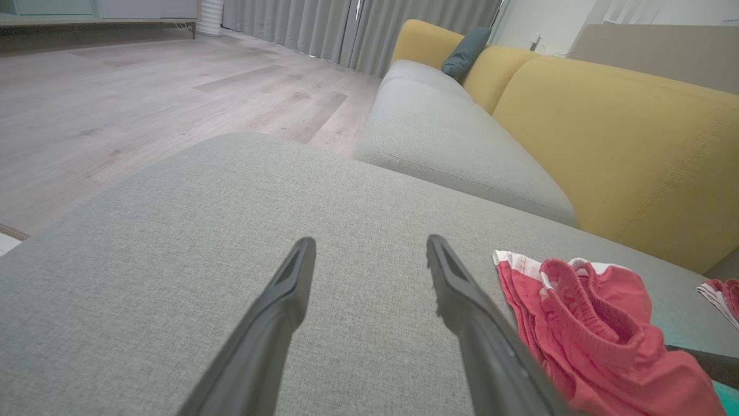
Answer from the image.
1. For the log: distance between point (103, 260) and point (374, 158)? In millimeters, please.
512 millimetres
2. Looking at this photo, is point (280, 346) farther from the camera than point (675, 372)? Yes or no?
No
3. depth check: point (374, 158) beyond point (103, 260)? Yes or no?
Yes
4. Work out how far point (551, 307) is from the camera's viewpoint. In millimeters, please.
232 millimetres
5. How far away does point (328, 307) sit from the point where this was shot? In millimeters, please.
216 millimetres
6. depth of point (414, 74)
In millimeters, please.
1716 millimetres
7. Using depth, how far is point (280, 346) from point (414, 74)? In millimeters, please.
1912 millimetres
